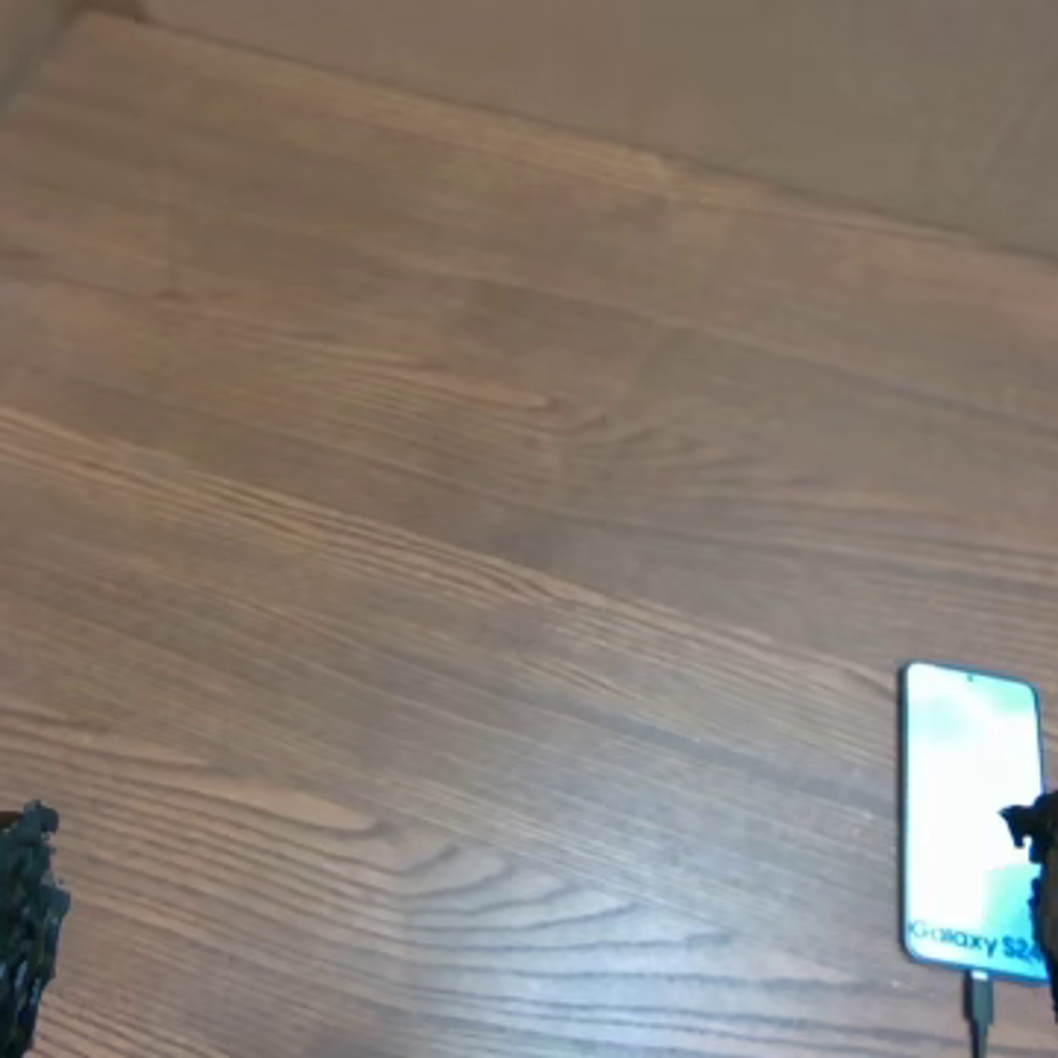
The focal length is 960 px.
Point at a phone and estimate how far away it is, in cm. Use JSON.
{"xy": [971, 709], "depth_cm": 53.0}
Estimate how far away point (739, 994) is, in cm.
45.8
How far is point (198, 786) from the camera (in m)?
0.49
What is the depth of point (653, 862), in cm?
48.5
